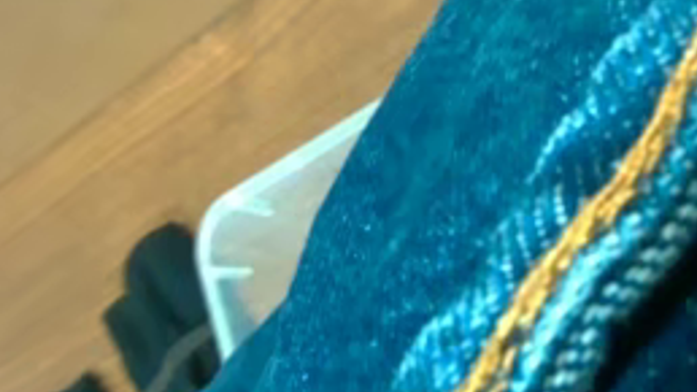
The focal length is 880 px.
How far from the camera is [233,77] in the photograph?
666 mm

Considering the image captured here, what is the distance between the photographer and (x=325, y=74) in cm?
60.9

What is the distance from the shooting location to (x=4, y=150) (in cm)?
77.4

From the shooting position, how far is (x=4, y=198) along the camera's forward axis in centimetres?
83.0

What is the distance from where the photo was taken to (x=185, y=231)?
2.167ft

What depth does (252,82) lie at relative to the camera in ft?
2.136

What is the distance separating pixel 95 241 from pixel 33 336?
11.1 cm

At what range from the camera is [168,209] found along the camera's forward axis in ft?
2.263

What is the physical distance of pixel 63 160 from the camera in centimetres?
78.2

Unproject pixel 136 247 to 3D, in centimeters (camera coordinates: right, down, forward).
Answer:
(-15.4, 3.8, 65.8)

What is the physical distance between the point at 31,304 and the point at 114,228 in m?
0.125

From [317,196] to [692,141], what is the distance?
0.386m

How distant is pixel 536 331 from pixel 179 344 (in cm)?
57.5

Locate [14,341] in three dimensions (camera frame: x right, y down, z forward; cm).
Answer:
(-29.3, 12.9, 79.4)

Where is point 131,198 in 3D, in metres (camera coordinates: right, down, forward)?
(-0.173, 0.003, 0.719)

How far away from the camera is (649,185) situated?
0.203 ft

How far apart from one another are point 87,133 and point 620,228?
29.30 inches

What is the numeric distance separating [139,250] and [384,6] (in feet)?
0.825
